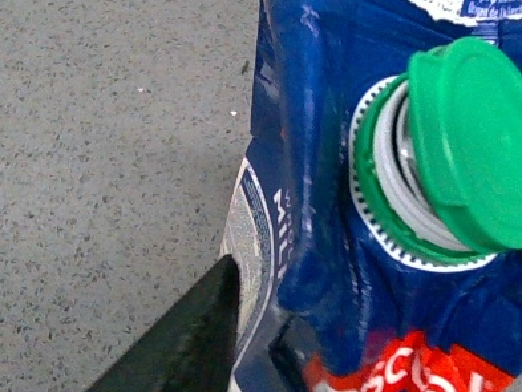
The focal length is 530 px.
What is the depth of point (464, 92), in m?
0.069
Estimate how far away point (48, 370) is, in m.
0.220
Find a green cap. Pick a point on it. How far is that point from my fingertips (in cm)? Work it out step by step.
Where the fingertips would meet: at (374, 276), depth ~ 10.2 cm
Green cap: at (482, 138), depth ~ 6.9 cm
Forward = object depth - fingertip depth = 6.9 - 10.2 = -3.3 cm
Right of the fingertips ~ 1.1 cm
Down from the fingertips ~ -2.4 cm
Total distance = sqrt(forward**2 + right**2 + down**2) = sqrt((-3.3)**2 + 1.1**2 + (-2.4)**2) = 4.2 cm
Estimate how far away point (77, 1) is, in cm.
32.0
